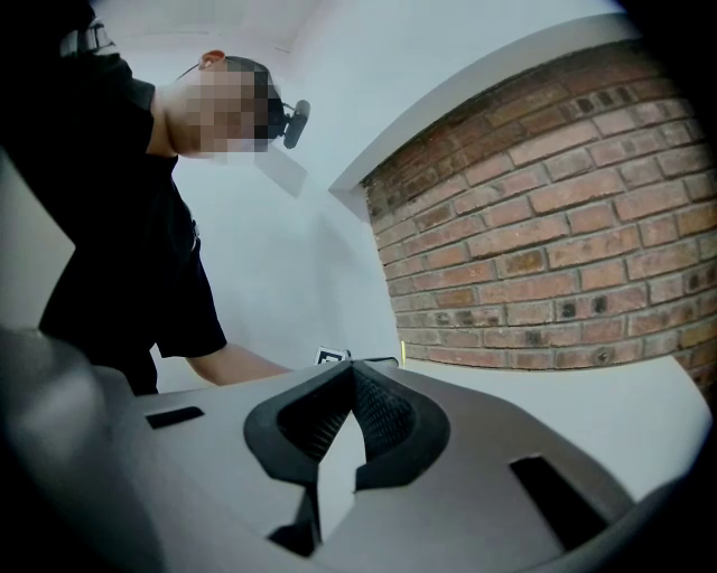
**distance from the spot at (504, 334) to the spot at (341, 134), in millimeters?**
Somewhere around 744 millimeters.

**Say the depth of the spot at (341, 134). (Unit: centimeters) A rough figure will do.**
Estimated at 44 centimeters.

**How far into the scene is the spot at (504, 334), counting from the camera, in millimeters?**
I'd estimate 331 millimeters.

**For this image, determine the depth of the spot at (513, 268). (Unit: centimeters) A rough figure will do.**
About 30 centimeters from the camera.

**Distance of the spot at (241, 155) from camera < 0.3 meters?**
no

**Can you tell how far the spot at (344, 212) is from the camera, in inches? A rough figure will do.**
23 inches.

